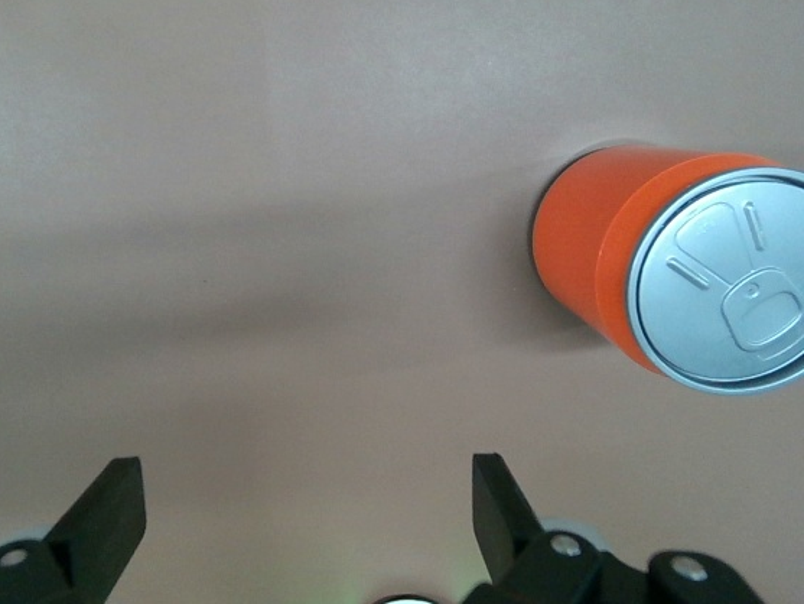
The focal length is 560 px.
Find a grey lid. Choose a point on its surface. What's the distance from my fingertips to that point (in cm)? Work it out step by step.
Where the fingertips would meet: pixel (308, 463), depth ≈ 16.4 cm
Grey lid: pixel (715, 285), depth ≈ 39.1 cm
Forward = object depth − fingertip depth = 39.1 − 16.4 = 22.7 cm
Right of the fingertips ≈ 27.2 cm
Down from the fingertips ≈ -4.1 cm
Distance = √(forward² + right² + down²) = √(22.7² + 27.2² + (-4.1)²) = 35.7 cm
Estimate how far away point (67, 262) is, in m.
0.614
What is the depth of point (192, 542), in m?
0.693
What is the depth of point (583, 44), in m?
0.541
